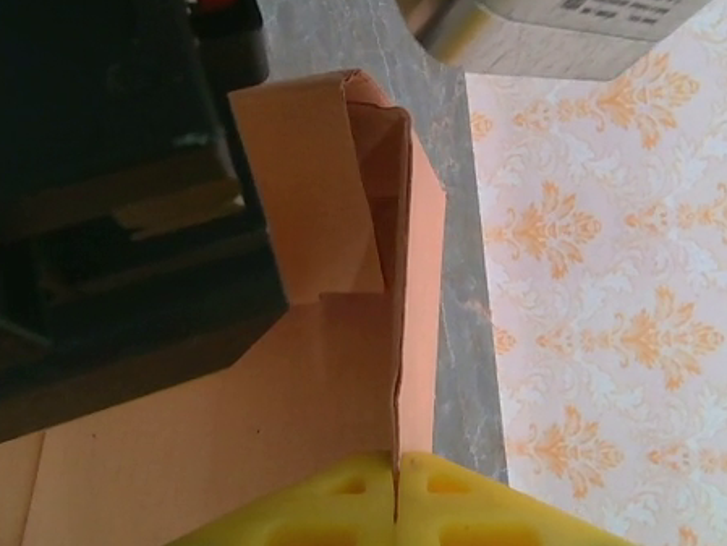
Say the depth of the spot at <146, 151>. Answer in inches. Leave out the unit.
1.6

Roughly how far is the spot at <146, 151> from the spot at <520, 209> in the actual scene, in inches? Leave out the unit.
14.9

Calculate the distance from the spot at <164, 298> to the spot at <679, 496>. Answer in inches. Leave out the unit.
15.2

What is the depth value of the spot at <489, 240>, in inches? Leave out the unit.
16.0

